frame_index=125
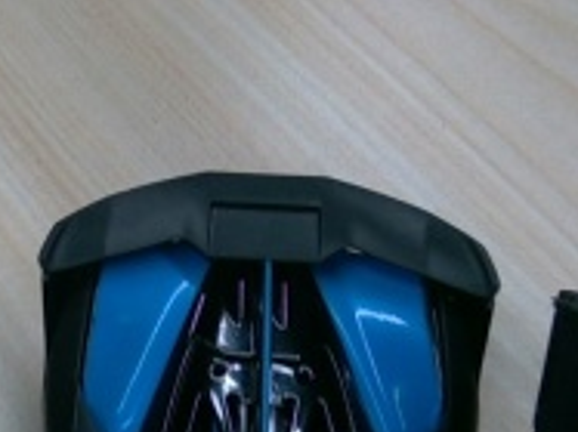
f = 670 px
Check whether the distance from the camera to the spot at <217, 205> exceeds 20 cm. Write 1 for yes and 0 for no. 0
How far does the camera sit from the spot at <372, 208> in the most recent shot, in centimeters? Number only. 11.1
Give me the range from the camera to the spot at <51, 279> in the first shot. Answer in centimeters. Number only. 10.2
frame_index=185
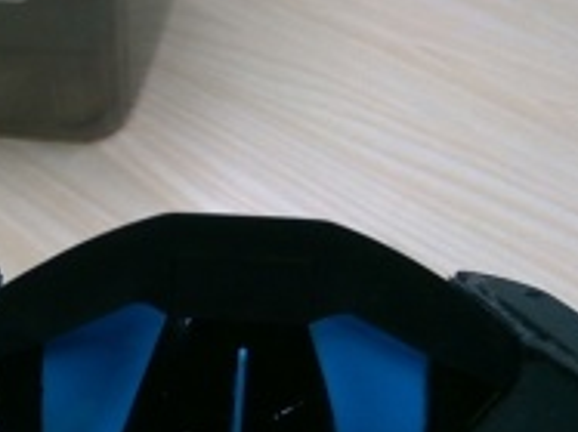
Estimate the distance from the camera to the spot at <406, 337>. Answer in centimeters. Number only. 7.8
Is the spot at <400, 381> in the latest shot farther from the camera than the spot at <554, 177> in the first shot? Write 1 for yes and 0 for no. 0
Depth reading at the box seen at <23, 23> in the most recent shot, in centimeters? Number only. 27.3
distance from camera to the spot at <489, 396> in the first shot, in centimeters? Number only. 13.4
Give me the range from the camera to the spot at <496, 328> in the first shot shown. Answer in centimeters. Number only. 13.9
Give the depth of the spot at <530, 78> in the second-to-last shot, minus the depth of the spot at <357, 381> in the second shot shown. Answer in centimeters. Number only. 8.7
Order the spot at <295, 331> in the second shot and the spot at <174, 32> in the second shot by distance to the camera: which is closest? spot at <295, 331> in the second shot
